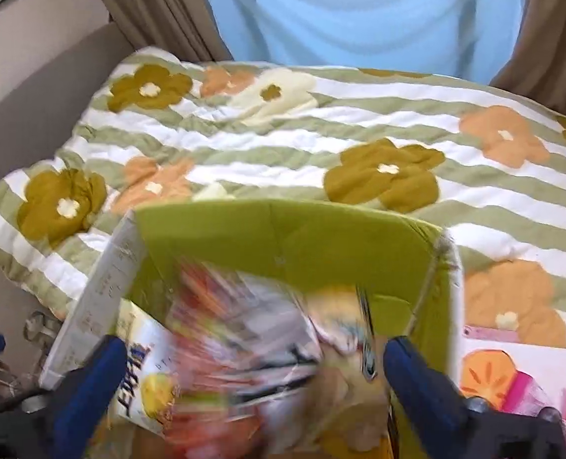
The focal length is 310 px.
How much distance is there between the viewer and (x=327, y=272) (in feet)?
0.710

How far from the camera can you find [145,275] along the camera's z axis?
23.5 centimetres

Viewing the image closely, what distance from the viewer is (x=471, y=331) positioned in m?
0.380

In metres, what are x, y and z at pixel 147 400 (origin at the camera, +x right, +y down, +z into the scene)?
(-0.092, 0.118, 0.171)

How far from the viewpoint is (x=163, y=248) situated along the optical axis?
0.769 feet

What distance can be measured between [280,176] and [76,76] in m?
0.918

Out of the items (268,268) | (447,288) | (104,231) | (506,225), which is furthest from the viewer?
(104,231)

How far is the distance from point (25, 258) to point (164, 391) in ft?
2.170

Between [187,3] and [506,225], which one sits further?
[187,3]

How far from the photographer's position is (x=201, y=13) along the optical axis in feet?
3.211

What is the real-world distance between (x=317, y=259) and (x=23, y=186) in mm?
781

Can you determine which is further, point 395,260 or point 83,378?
point 395,260

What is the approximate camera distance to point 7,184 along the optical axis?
0.544 metres

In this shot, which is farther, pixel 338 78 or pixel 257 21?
pixel 257 21

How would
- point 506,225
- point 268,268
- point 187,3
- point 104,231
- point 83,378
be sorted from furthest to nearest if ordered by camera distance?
point 187,3
point 104,231
point 506,225
point 268,268
point 83,378

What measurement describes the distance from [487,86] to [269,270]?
923 millimetres

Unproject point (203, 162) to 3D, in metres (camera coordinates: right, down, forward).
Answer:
(-0.190, -0.166, 0.712)

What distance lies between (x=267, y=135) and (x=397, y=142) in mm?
314

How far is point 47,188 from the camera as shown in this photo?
606 millimetres

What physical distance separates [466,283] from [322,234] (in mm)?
368

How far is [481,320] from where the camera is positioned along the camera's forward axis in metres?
0.390

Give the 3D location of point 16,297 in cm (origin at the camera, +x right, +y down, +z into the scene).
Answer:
(-90.1, 21.4, 72.1)

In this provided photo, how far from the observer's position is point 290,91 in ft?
2.615
